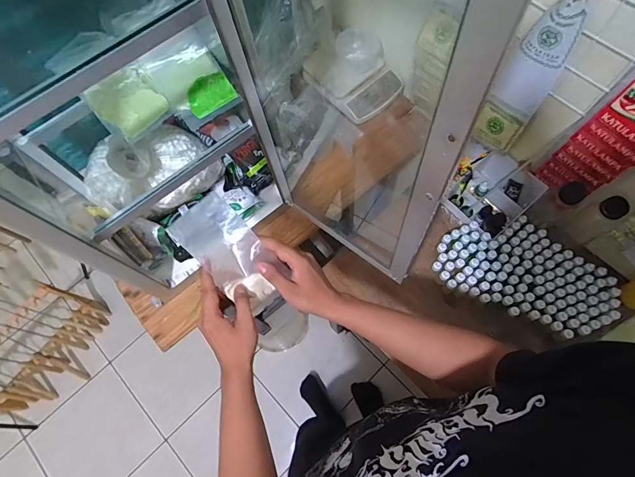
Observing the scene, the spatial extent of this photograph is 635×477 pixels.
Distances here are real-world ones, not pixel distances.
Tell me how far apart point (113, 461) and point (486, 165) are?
160.6 centimetres

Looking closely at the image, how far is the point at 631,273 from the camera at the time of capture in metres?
0.750

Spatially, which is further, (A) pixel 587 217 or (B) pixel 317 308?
(A) pixel 587 217

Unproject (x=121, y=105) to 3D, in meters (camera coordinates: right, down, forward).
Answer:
(-0.322, -0.218, 0.623)

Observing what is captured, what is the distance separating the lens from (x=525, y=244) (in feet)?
2.583

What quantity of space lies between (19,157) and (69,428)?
1.278 metres

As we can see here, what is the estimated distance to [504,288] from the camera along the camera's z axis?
75.7cm

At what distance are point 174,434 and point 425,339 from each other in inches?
51.36

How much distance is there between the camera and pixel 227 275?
525mm

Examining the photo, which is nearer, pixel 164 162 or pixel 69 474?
pixel 164 162

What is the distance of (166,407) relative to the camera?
1.453 metres

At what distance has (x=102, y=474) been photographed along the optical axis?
1.363 meters

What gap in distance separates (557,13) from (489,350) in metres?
0.475

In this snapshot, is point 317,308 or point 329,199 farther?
point 329,199

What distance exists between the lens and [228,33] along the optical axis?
0.409m

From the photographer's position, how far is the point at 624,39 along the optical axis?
504 millimetres

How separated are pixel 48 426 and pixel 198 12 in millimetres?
1678

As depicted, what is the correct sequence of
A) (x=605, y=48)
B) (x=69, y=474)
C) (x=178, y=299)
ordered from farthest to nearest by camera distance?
(x=69, y=474) > (x=178, y=299) > (x=605, y=48)

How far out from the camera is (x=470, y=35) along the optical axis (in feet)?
0.744

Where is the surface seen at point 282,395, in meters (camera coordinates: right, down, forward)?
(-0.135, 0.617, 1.444)

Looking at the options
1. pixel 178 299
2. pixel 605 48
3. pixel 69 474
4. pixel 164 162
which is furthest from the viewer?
pixel 69 474

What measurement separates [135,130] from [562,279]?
853 millimetres

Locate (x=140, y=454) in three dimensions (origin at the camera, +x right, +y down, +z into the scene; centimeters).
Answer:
(-65.3, 79.7, 137.2)
